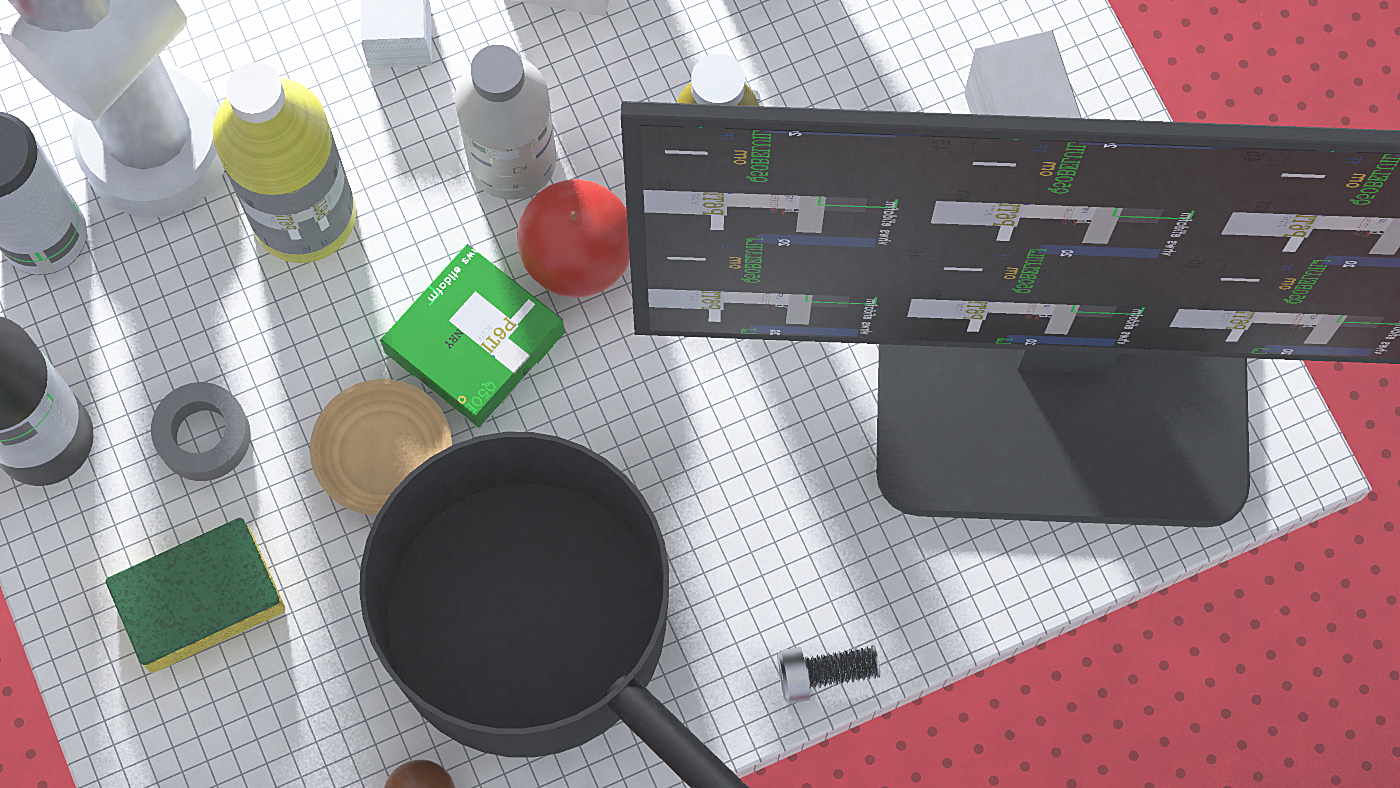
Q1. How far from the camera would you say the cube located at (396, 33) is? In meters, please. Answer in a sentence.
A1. The cube located at (396, 33) sits about 1.57m away.

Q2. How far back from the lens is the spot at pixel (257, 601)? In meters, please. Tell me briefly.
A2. Somewhere near 1.47m.

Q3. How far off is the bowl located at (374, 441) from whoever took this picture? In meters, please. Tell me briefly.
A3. About 1.53m.

